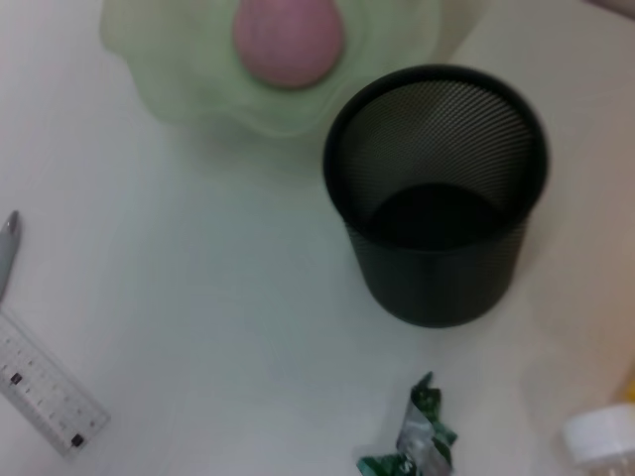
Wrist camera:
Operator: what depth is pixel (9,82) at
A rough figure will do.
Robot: Roughly 17 inches from the viewpoint.
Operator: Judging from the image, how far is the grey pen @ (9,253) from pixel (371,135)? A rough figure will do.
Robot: That's roughly 9 inches.
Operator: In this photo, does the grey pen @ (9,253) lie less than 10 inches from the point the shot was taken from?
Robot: No.
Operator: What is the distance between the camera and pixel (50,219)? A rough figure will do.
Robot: About 15 inches from the camera.
